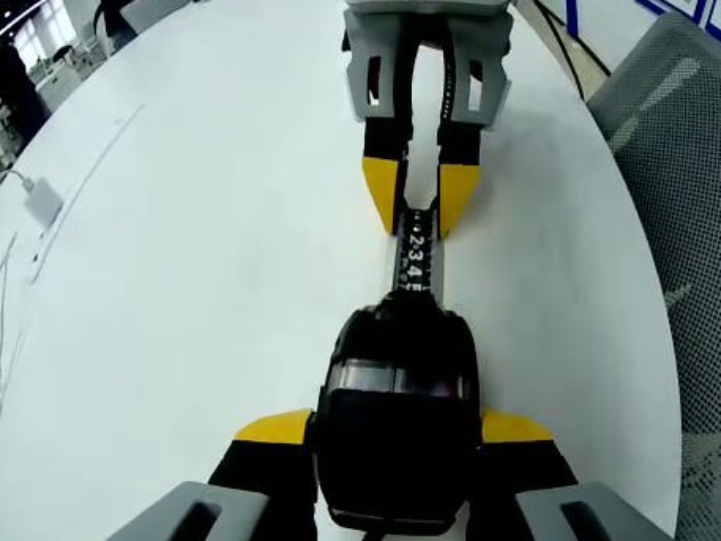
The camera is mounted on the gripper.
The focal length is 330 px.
Give me the range from the camera to pixel (519, 319).

173 mm.

Need to know the nearer one: the black tape measure case seen at (398, 414) or pixel (133, 122).

The black tape measure case seen at (398, 414) is the nearer one.

Is pixel (510, 128) less than 100 mm out from the lens? Answer yes or no.

no

For this photo, is pixel (497, 238) or pixel (505, 388) closer to the camera?

The closer one is pixel (505, 388).

What's the camera's distance to pixel (294, 235)?

218 mm or so.

